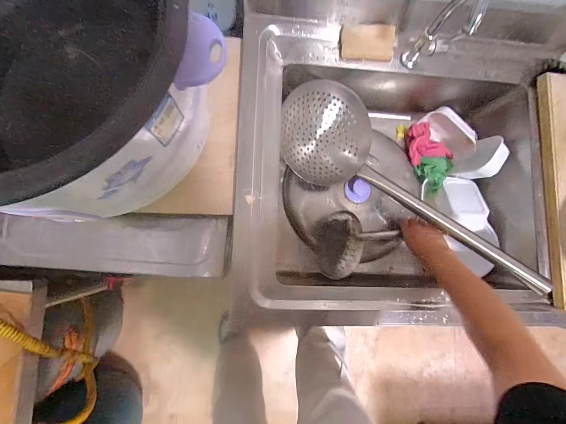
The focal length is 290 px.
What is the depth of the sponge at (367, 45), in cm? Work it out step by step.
Edges: (339, 43), (395, 43)
True span ≈ 10.6 cm
Span in pixels = 395 - 339 = 56 px
Depth = focal length * true span / span in pixels = 290 * 10.6 / 56 = 54.9 cm
